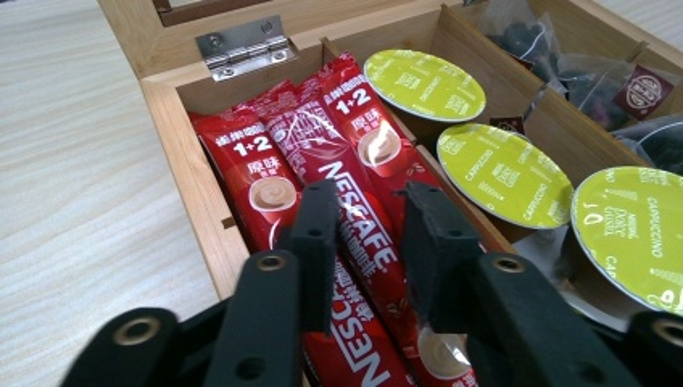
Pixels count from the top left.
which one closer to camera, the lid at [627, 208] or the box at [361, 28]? Looks like the lid.
